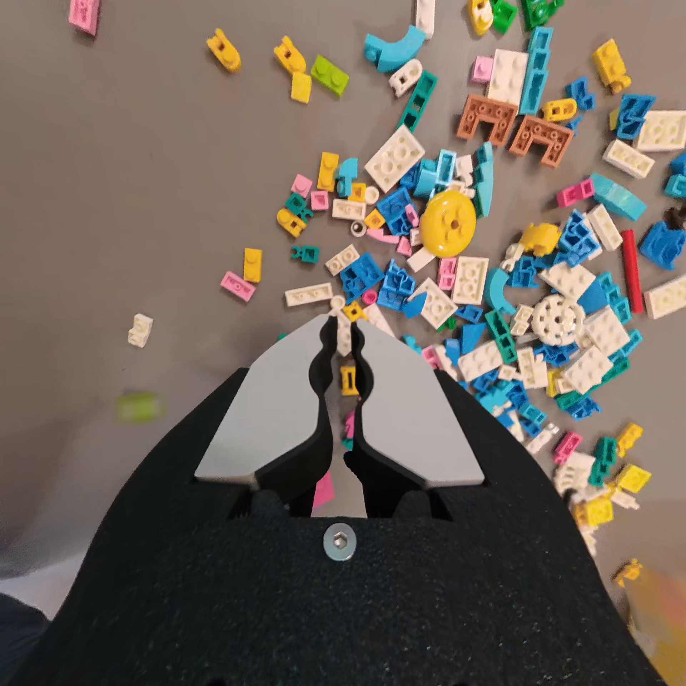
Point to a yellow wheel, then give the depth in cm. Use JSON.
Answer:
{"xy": [447, 224], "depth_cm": 14.0}

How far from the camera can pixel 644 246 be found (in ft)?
0.51

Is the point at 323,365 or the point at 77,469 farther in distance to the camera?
the point at 77,469

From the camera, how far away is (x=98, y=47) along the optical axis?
0.413 feet

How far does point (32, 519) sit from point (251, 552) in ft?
0.77

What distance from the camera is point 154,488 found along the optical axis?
61mm

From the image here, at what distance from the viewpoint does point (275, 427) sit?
2.93 inches

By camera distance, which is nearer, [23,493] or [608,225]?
[608,225]

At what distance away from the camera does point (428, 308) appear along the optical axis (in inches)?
6.20

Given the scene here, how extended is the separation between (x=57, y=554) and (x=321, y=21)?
1.100 ft

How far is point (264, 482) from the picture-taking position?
0.206 feet

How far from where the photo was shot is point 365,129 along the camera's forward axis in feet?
0.46

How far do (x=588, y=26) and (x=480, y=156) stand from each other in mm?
73

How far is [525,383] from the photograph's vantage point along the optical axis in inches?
6.65

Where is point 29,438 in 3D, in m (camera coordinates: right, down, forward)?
(-0.182, 0.056, 0.167)

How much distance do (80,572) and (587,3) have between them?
0.26 m

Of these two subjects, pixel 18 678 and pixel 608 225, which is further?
pixel 608 225

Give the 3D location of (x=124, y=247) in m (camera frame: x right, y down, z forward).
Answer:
(-0.111, -0.048, 0.146)
